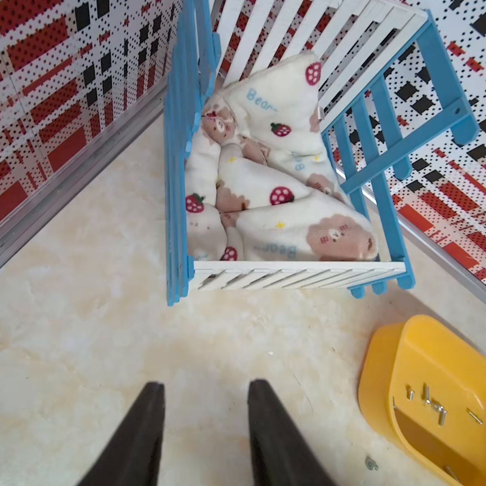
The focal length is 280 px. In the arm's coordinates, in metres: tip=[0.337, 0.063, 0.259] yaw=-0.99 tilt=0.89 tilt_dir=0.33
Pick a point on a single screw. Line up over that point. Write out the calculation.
Single screw: at (371, 463)
Going straight down, the gripper lands at: (139, 371)
Gap right in the picture: about 0.304 m
Gap up in the picture: about -0.106 m
Picture right, in the arm's axes = (cos(yaw), sin(yaw)) = (cos(-0.99), sin(-0.99)) = (0.549, -0.836)
Picture up, in the arm's axes = (-sin(yaw), cos(yaw)) = (0.836, 0.549)
Move = gap right * picture right + gap up * picture up = 0.304 * (0.549, -0.836) + (-0.106) * (0.836, 0.549) = (0.078, -0.312) m
Goal = tip + move = (0.337, 0.063) + (0.078, -0.312) = (0.415, -0.249) m
Length of the move = sqrt(0.078^2 + (-0.312)^2) = 0.322 m
Already lined up (within 0.02 m)? 0.322 >= 0.02, so no
